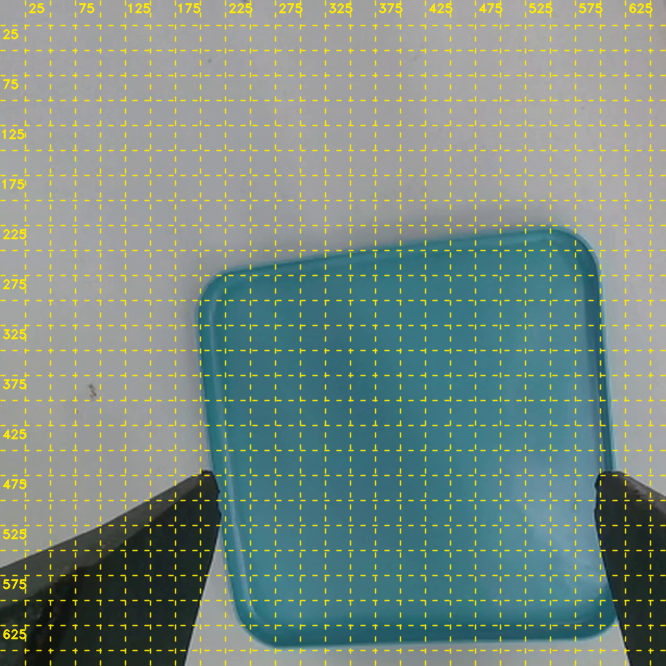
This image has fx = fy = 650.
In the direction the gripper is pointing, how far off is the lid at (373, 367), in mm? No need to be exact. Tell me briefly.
Roughly 124 millimetres.
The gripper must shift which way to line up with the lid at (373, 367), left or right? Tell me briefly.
From what I can see, left.
